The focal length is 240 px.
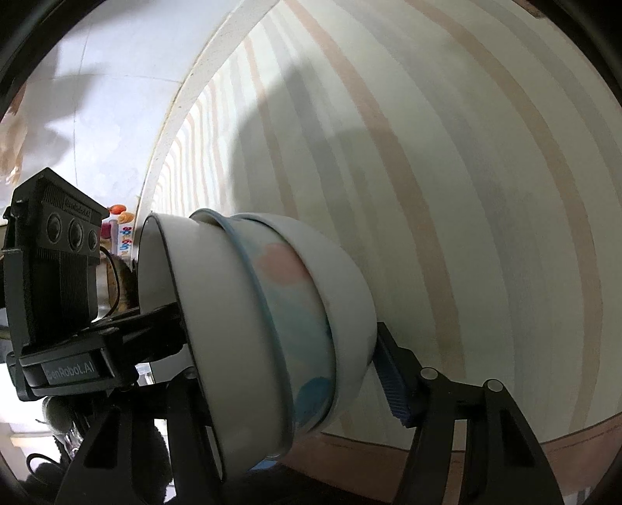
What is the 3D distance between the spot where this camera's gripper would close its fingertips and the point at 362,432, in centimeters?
9.3

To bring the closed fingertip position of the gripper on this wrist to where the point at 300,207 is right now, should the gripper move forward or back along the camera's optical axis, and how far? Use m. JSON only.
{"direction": "forward", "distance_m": 0.030}

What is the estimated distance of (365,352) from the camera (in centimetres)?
8.5

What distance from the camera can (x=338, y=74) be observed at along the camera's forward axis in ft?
0.407

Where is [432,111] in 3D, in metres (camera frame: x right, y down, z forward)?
(0.061, -0.075, 0.089)

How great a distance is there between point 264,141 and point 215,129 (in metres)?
0.124

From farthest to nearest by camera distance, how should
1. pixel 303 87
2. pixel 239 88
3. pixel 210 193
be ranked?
pixel 210 193
pixel 239 88
pixel 303 87

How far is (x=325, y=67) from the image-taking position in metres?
0.130

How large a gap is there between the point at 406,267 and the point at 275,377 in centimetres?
8.2

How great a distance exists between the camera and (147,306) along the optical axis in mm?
120

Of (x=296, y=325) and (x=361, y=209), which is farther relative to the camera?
(x=361, y=209)

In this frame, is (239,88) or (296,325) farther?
(239,88)

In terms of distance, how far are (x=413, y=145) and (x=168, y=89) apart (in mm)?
378

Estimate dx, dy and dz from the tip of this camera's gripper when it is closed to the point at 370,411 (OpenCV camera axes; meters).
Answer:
(0.039, 0.061, 0.003)

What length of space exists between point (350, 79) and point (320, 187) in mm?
77

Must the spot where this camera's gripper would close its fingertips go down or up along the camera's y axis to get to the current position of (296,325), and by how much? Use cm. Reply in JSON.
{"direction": "up", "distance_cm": 1.9}

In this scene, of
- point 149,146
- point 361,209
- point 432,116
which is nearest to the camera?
point 432,116

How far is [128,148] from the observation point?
0.330 meters

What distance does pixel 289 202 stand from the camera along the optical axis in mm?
166

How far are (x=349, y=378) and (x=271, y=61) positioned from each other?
10.29 inches

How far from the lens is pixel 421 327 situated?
0.351 feet

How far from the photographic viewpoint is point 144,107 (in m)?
0.259

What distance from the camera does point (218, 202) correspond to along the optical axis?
9.73 inches

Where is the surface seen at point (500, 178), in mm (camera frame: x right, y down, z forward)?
(82, -37, 74)

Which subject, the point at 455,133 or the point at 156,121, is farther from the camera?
the point at 156,121

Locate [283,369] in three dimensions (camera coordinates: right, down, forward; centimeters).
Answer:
(-0.7, 2.9, 6.1)

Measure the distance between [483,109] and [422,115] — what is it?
0.033 metres
